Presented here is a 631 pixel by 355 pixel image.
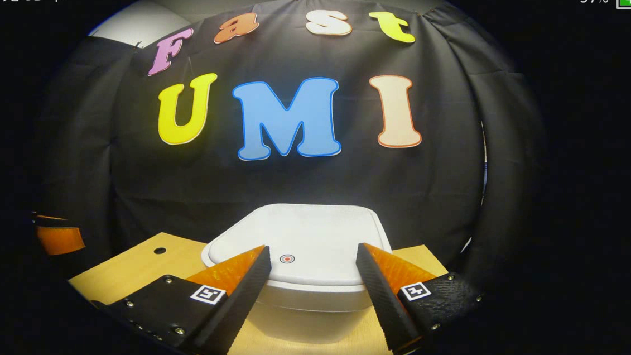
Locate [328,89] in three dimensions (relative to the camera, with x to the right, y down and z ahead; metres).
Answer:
(0.043, -0.317, 0.501)

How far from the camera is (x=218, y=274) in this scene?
0.285 feet

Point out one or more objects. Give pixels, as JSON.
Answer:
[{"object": "garbage bin lid", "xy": [306, 237]}]

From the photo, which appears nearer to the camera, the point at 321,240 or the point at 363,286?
the point at 363,286

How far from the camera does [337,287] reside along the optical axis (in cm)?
11.8

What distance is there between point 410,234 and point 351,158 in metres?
0.40

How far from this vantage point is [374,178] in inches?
21.85

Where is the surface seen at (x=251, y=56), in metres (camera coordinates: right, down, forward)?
(-0.224, -0.482, 0.462)

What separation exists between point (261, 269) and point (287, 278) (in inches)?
1.00

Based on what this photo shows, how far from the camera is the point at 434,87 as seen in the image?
48.9cm

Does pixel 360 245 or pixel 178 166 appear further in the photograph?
pixel 178 166

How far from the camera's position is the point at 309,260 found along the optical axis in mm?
152

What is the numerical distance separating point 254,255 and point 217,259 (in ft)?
0.18

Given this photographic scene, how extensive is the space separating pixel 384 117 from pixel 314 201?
386 mm

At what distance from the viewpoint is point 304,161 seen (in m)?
0.54

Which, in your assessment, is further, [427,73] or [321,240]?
[427,73]

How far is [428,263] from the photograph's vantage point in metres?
0.45

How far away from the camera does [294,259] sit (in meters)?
0.15
